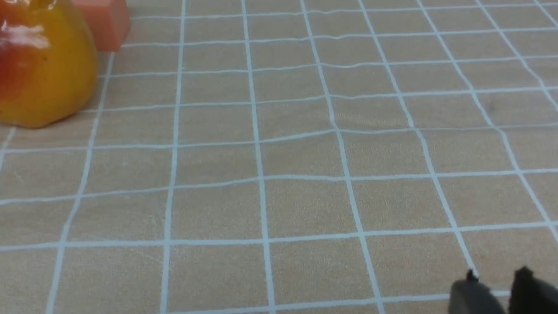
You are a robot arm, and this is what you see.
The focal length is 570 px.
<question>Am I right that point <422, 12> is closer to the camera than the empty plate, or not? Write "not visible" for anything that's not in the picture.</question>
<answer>not visible</answer>
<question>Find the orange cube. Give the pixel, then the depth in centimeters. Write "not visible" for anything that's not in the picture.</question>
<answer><101, 13>, 39.6 cm</answer>
